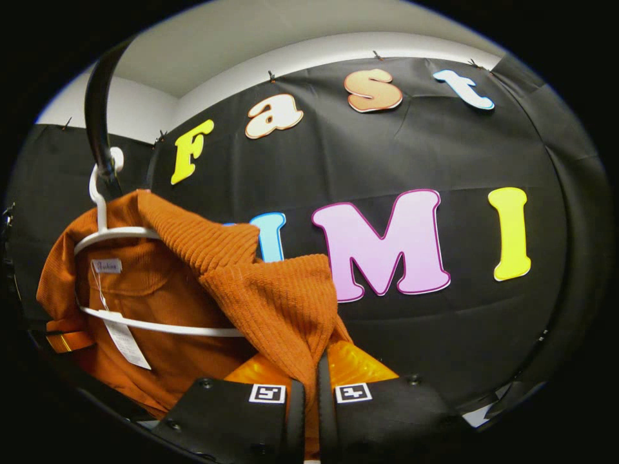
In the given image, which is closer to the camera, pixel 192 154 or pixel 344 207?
pixel 344 207

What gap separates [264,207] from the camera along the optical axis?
0.612m

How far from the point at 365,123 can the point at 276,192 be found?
37.1 centimetres

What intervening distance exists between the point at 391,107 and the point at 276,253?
2.103 ft

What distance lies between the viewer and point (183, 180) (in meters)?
0.747

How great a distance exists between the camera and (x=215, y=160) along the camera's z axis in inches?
27.58

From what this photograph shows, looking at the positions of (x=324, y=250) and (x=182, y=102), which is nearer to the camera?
(x=324, y=250)

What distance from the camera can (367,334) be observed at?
1.596ft

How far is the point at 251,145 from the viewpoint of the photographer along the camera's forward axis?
655 millimetres

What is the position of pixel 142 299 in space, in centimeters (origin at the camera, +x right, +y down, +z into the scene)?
(-13.9, 6.3, 12.1)

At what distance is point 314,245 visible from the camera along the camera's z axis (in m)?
0.553

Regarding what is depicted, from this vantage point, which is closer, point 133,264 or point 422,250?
point 133,264

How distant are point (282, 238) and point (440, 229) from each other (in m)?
0.431

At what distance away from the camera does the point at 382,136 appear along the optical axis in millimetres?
519

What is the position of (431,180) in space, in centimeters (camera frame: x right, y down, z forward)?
(32.3, -15.7, 46.7)

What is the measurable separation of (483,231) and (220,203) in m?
0.820

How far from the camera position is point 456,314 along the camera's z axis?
15.98 inches
